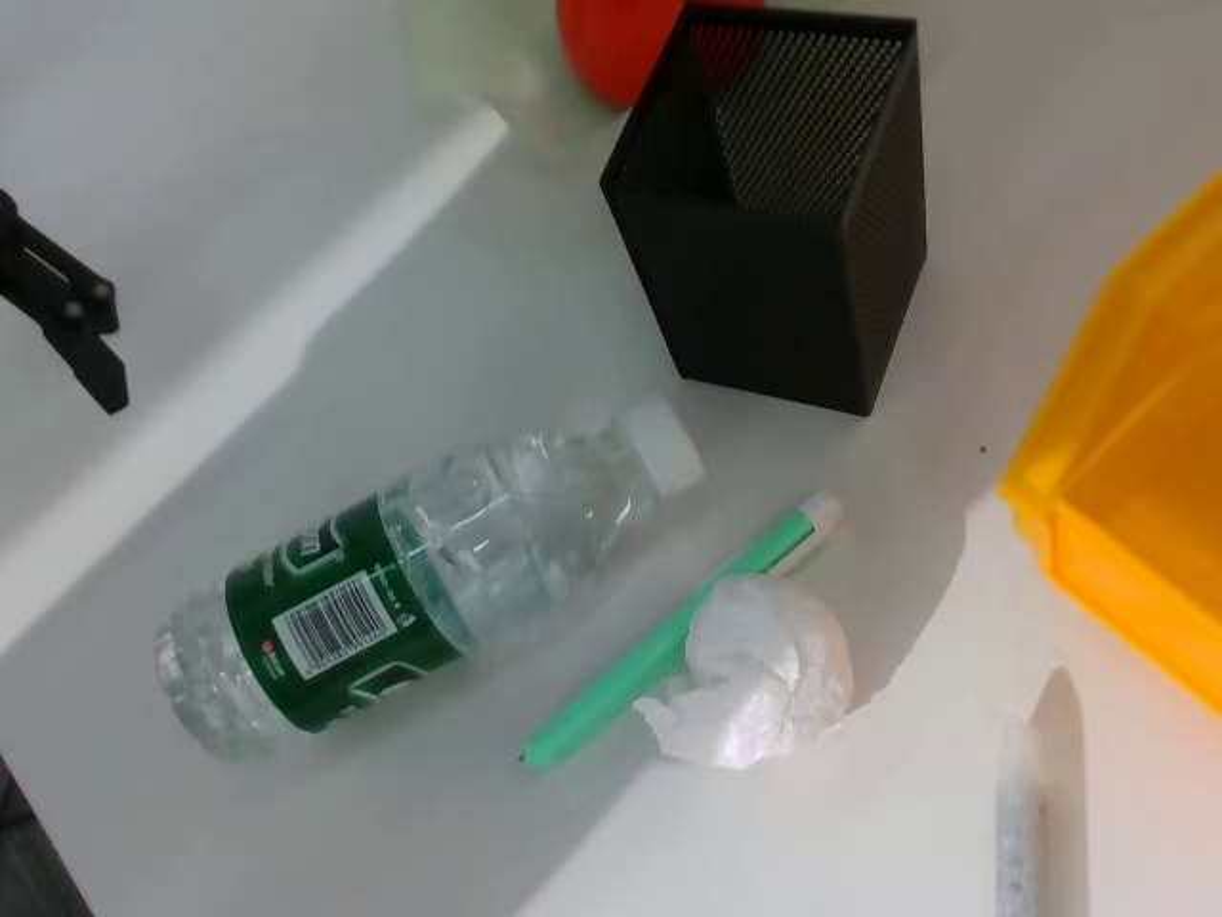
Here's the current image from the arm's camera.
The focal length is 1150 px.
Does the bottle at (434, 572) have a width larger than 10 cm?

No.

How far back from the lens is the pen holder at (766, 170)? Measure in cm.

About 40.2 cm.

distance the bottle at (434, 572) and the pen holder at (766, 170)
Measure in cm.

About 17.9 cm.

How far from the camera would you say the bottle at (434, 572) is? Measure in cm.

About 34.9 cm.

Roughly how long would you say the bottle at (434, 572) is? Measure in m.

About 0.177 m.

